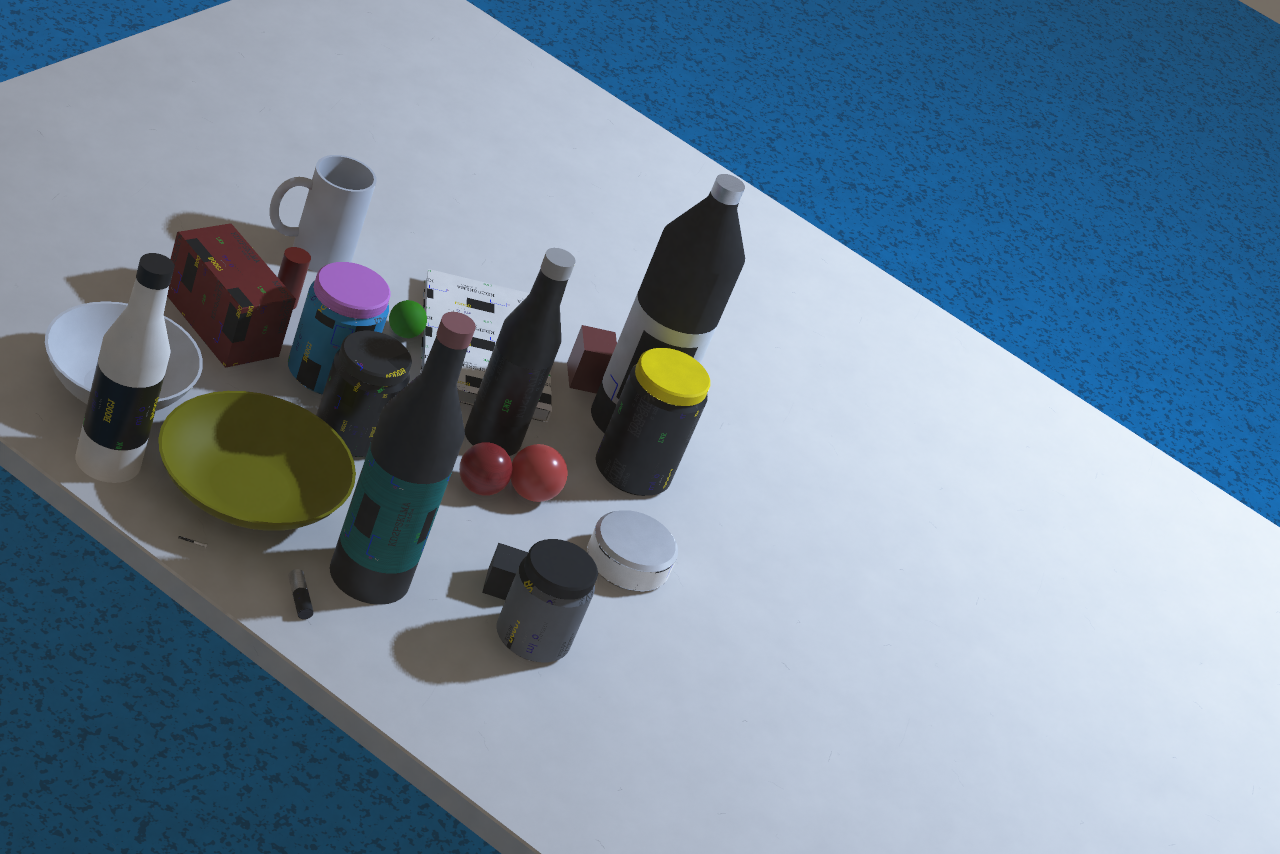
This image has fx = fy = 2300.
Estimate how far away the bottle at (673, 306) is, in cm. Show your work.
True size ≈ 8.5 cm
Edge pixels: (638, 292), (717, 324)
Apparent size = √((717 − 638)² + (324 − 292)²) = 85 px
Distance = focal length × true size / apparent size = 2300 × 8.5 / 85 = 230.0 cm
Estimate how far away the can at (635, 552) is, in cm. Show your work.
True size ≈ 8.3 cm
Edge pixels: (593, 533), (671, 568)
Apparent size = √((671 − 593)² + (568 − 533)²) = 85 px
Distance = focal length × true size / apparent size = 2300 × 8.3 / 85 = 224.6 cm
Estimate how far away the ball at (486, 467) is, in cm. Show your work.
True size ≈ 5.1 cm
Edge pixels: (467, 487), (504, 450)
Apparent size = √((504 − 467)² + (487 − 450)²) = 52 px
Distance = focal length × true size / apparent size = 2300 × 5.1 / 52 = 225.6 cm
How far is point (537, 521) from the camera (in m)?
2.26
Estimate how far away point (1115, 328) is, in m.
4.71
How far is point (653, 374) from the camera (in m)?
2.27
